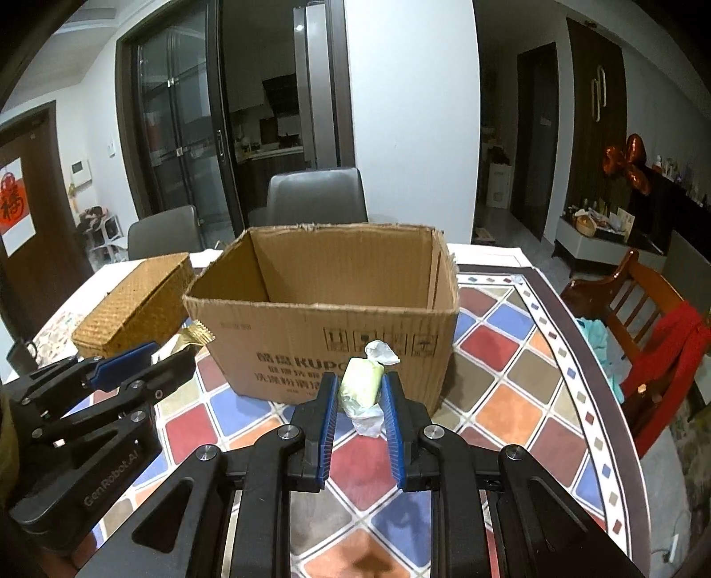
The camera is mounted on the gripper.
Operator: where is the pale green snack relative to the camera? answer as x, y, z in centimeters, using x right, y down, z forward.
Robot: (0.0, 3.5, 11.9)
